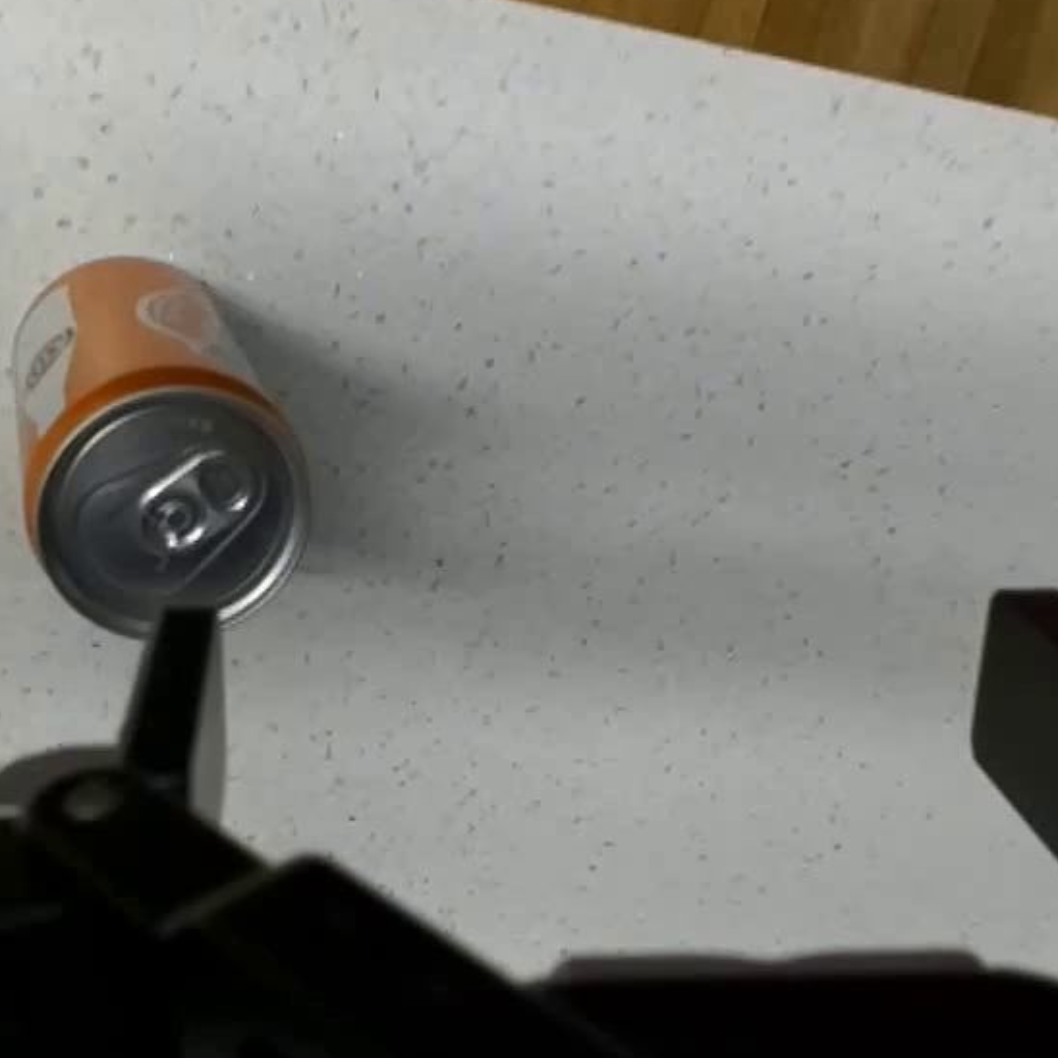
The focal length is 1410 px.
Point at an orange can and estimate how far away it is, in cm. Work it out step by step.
Pixel: (157, 441)
Opposite edges: (24, 468), (283, 416)
Span in the image = √((283 − 24)² + (468 − 416)²) = 264 px
Real span ≈ 5.1 cm
Distance from the camera = focal length × real span / span in the image = 1410 × 5.1 / 264 = 27.2 cm
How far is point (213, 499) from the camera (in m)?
0.28
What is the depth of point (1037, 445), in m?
0.45
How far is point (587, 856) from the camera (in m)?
0.47
